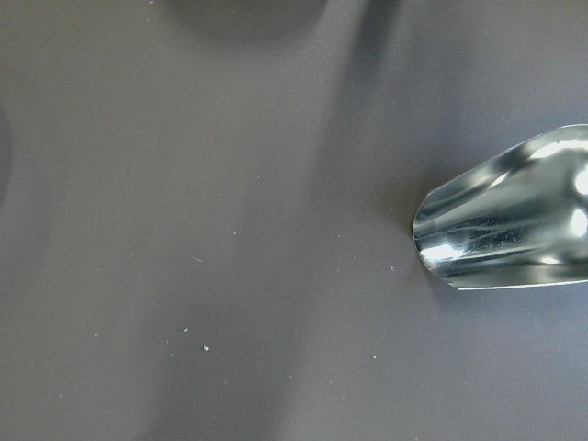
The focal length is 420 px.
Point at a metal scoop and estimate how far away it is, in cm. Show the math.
Position in the image: (505, 225)
Edge pixels: (499, 155), (504, 287)
Span in the image = √((504 − 499)² + (287 − 155)²) = 132 px
Actual span ≈ 8.9 cm
Distance = focal length × actual span / span in the image = 420 × 8.9 / 132 = 28.3 cm
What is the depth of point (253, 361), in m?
0.302
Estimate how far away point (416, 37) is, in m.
0.320
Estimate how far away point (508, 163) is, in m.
0.288
